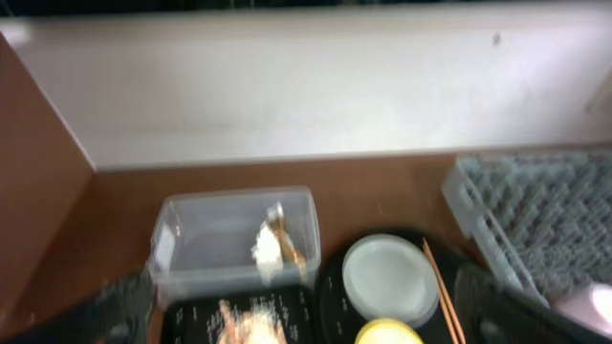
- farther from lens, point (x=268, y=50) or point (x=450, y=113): Point (x=450, y=113)
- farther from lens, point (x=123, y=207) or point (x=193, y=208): Point (x=123, y=207)
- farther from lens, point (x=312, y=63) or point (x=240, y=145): Point (x=240, y=145)
